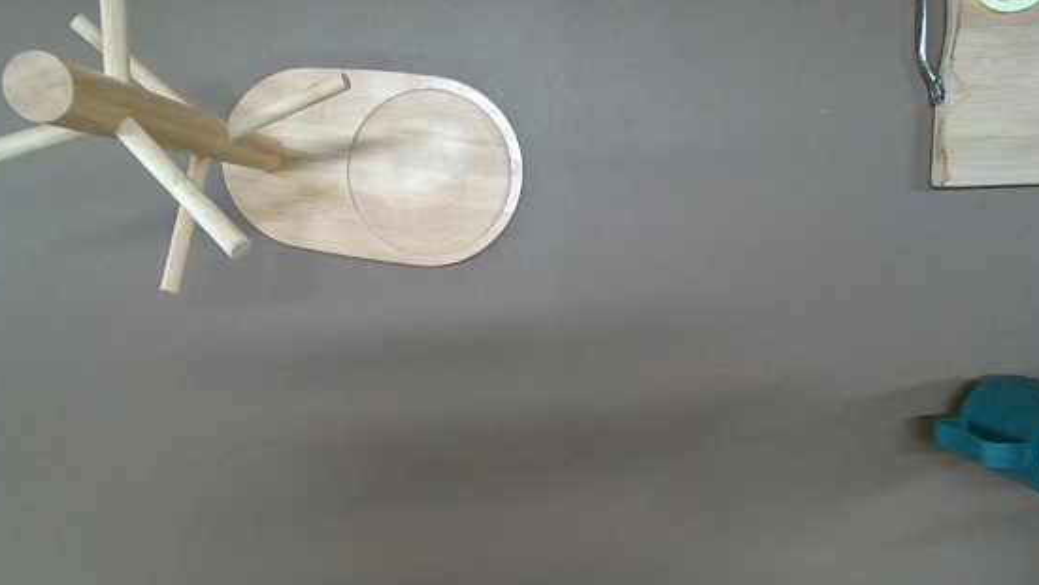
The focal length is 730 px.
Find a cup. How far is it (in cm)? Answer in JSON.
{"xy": [1022, 425], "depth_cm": 49.4}
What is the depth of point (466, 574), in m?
0.595
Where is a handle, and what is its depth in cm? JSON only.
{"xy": [998, 453], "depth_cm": 49.8}
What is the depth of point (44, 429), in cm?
56.7
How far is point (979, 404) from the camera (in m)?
0.543
